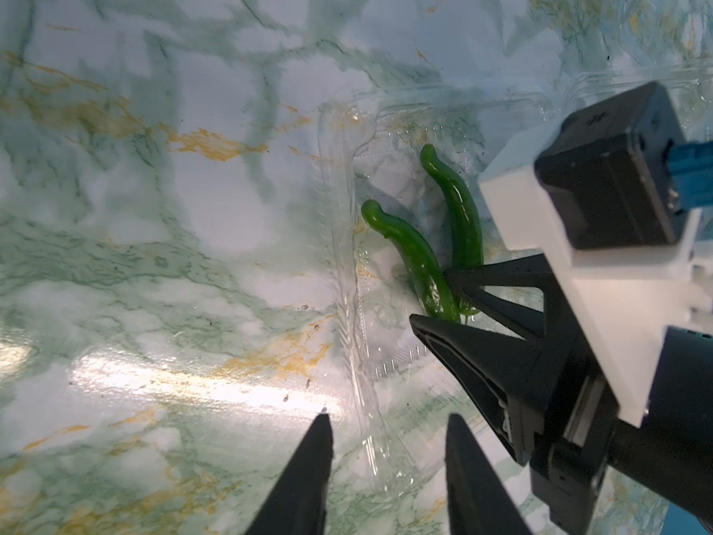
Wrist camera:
Q1. Has the spot at pixel (603, 28) got more than 100 mm of space between it and the camera? Write 1 for yes and 0 for no.
A1. 1

Q2. Range to the spot at pixel (81, 272)? In millimetres, please. Digits only.
A2. 146

Q3. Checking: how far is the spot at pixel (687, 279) from my camera right now? In millimetres, please. Digits only.
A3. 85

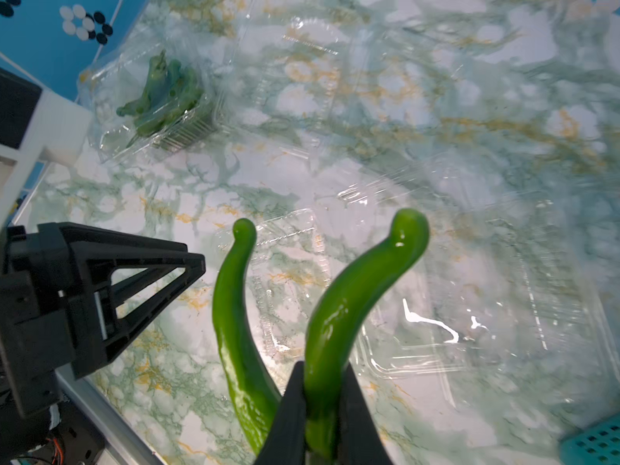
Q4. Has the spot at pixel (182, 107) got more than 600 mm of space between it and the camera? Write 1 for yes and 0 for no.
A4. 0

Q5. Range to the spot at pixel (400, 407)? In millimetres, please. Digits only.
A5. 279

Q6. Checking: how far is the spot at pixel (418, 305) from my camera right now? In millimetres, please. Digits only.
A6. 289

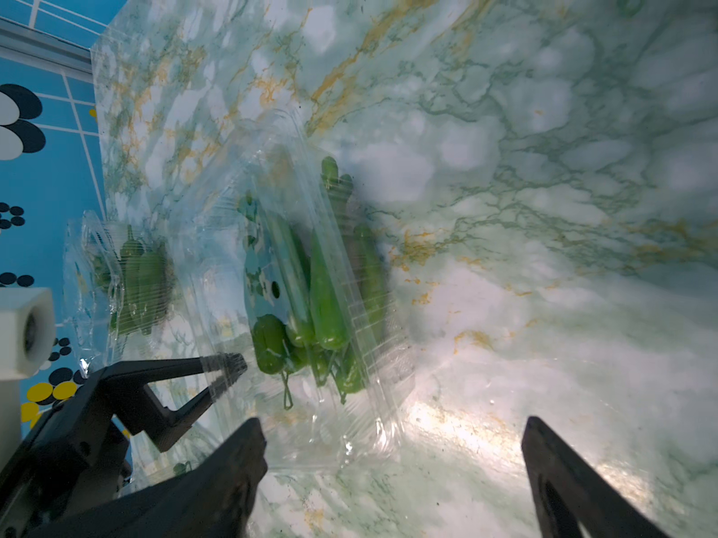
Q7. Has the spot at pixel (213, 427) got more than 160 mm of space between it and the camera? Write 1 for yes and 0 for no.
A7. 1

Q8. Range to the spot at pixel (283, 514)? In millimetres, please. Digits only.
A8. 274

Q9. Checking: how far is the spot at pixel (373, 492) from my camera right now? In millimetres, please. Digits only.
A9. 209

